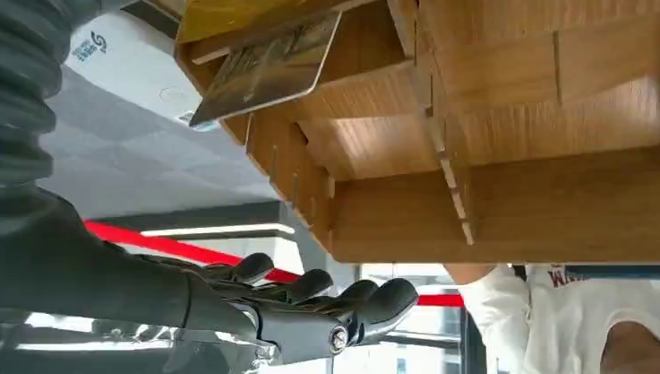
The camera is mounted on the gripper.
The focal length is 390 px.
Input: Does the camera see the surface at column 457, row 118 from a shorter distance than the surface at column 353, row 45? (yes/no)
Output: No.
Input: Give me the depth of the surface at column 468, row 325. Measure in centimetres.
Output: Approx. 324.3 cm.
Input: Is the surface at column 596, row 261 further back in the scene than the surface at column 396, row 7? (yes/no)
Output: Yes.
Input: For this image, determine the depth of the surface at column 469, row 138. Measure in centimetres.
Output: Approx. 23.0 cm.
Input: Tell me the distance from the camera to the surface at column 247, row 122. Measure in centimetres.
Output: Approx. 21.2 cm.
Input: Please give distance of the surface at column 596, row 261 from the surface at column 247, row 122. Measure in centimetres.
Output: Approx. 19.4 cm.
